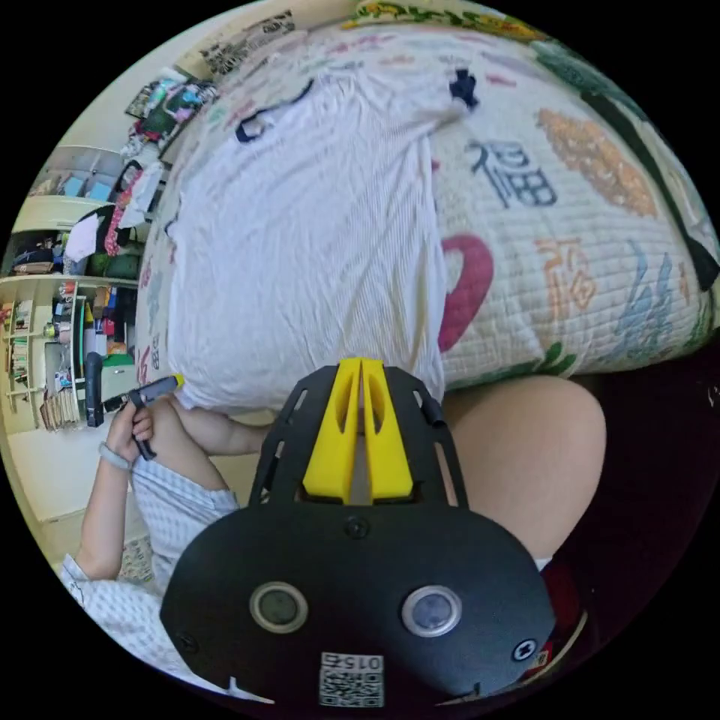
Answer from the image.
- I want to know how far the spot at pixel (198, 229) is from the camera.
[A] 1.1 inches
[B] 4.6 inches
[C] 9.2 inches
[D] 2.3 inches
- C
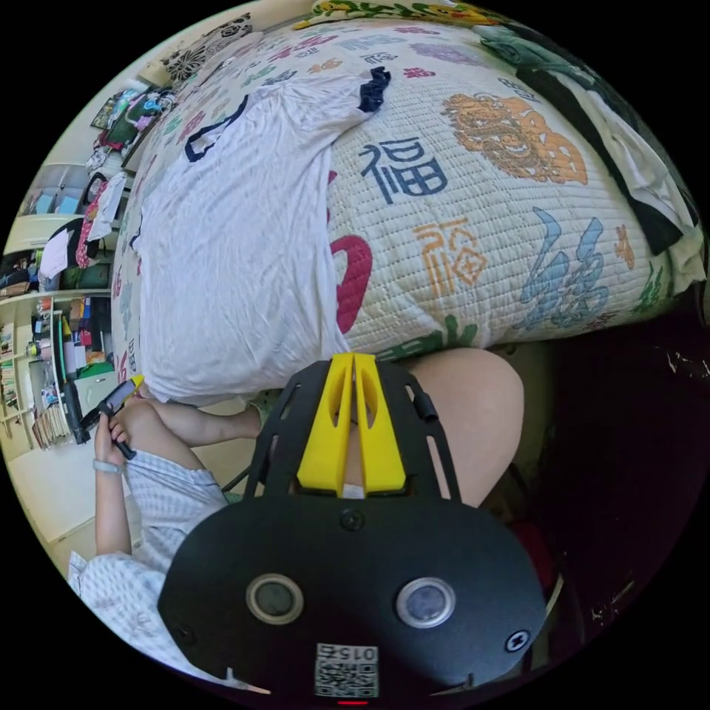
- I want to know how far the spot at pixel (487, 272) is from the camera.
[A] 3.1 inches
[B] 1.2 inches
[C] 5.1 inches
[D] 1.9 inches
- C
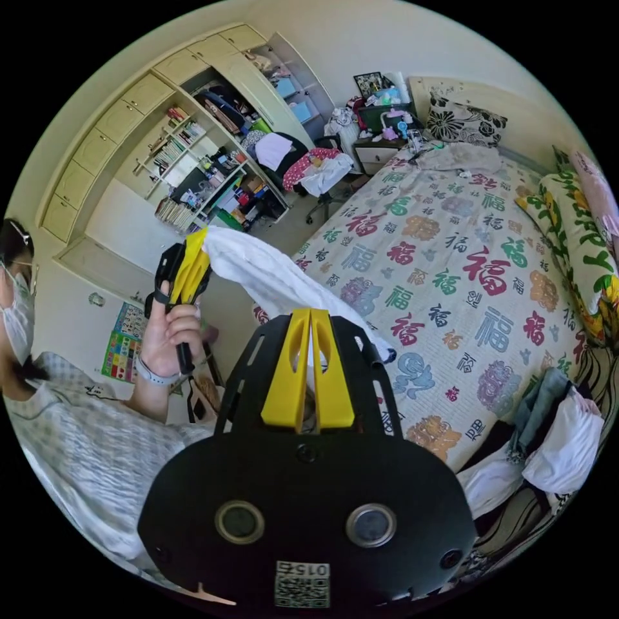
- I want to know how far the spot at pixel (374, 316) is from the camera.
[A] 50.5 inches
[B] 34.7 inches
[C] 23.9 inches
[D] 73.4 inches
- C
